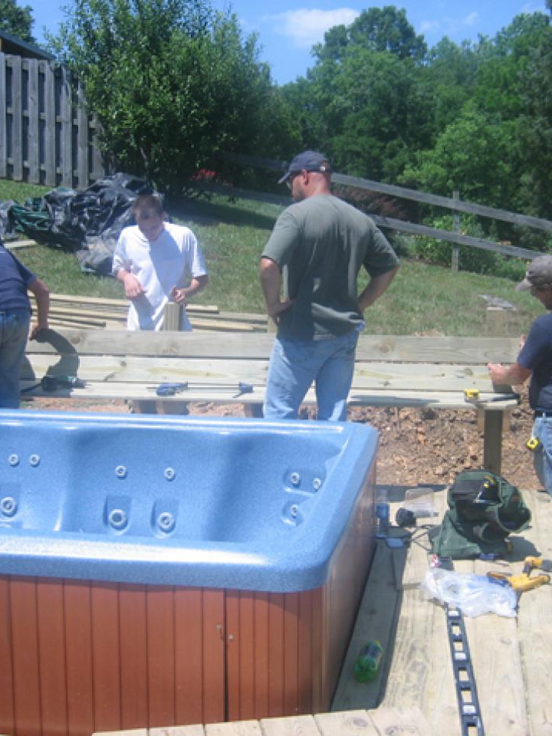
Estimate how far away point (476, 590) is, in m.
3.486
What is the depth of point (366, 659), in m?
2.879
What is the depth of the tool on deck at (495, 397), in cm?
538.3
